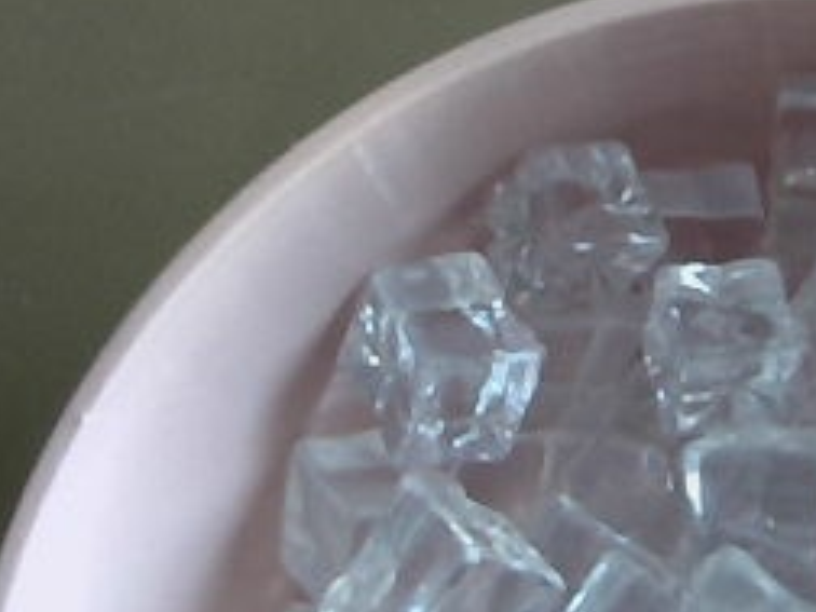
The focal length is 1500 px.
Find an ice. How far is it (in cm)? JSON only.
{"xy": [442, 357], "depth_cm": 21.6}
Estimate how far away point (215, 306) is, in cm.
18.7
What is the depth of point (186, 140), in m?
0.282
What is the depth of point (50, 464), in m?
0.178
